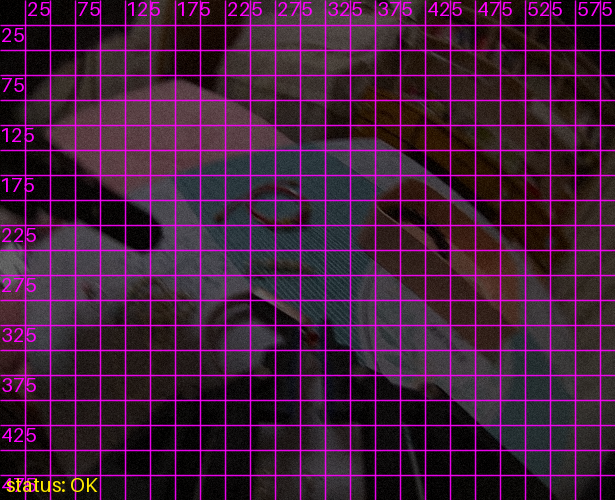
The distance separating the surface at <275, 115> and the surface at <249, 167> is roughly 131.6 cm.
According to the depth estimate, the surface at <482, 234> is 23.0 cm from the camera.
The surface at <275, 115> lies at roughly 127.3 cm from the camera.
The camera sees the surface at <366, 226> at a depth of 20.4 cm.
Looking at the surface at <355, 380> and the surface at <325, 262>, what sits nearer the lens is the surface at <355, 380>.
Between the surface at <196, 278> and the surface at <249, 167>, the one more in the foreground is the surface at <196, 278>.
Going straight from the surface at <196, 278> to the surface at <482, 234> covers 30.9 cm.
